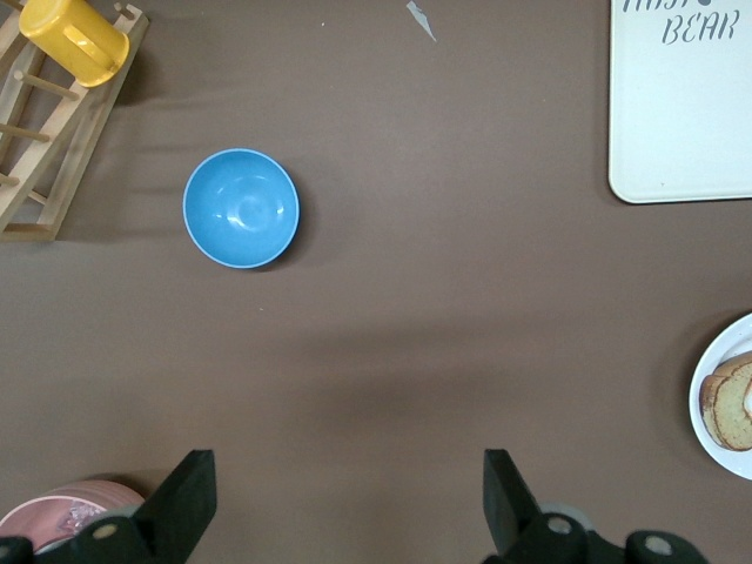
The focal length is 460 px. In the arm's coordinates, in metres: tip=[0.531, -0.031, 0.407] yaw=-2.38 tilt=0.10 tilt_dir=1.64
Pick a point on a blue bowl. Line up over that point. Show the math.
Blue bowl: at (241, 206)
Going straight down, the gripper lands at: (392, 283)
Error right in the image ≈ -0.182 m
Error up in the image ≈ 0.098 m
Image right, in the arm's axes = (cos(yaw), sin(yaw)) = (cos(-2.38), sin(-2.38)) = (-0.724, -0.690)
Image up, in the arm's axes = (-sin(yaw), cos(yaw)) = (0.690, -0.724)
Move = error right · image right + error up · image up = -0.182 · (-0.724, -0.690) + 0.098 · (0.690, -0.724) = (0.199, 0.055) m
New position = tip + move = (0.531, -0.031) + (0.199, 0.055) = (0.730, 0.024) m
Distance to move = √(0.199² + 0.055²) = 0.206 m
Lined up already (within 0.02 m)? 0.206 ≥ 0.02, so no
